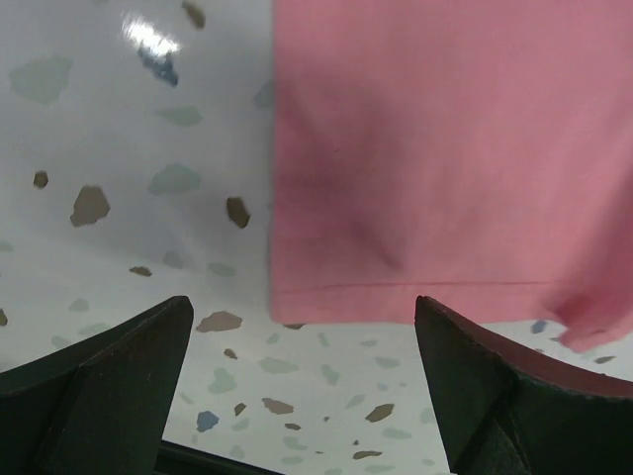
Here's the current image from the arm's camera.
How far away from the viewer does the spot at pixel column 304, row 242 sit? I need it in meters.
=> 0.159
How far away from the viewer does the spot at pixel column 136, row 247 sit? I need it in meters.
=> 0.156
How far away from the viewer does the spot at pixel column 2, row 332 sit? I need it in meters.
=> 0.176
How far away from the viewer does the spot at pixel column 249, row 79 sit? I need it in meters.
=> 0.123
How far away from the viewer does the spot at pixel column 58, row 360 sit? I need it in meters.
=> 0.085
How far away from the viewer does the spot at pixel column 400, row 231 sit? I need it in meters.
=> 0.159
